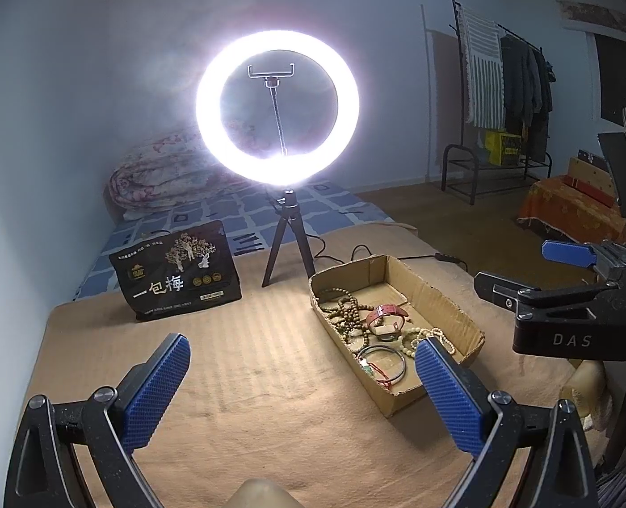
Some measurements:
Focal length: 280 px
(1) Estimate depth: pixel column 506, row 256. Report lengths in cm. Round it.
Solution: 117 cm
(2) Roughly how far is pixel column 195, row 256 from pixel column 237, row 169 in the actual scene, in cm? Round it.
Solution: 18 cm
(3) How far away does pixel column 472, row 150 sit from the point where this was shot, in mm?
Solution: 1676 mm
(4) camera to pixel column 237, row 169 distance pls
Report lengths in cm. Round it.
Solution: 42 cm
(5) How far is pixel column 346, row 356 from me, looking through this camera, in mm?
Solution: 360 mm
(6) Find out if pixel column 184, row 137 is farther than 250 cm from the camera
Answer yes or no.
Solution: no
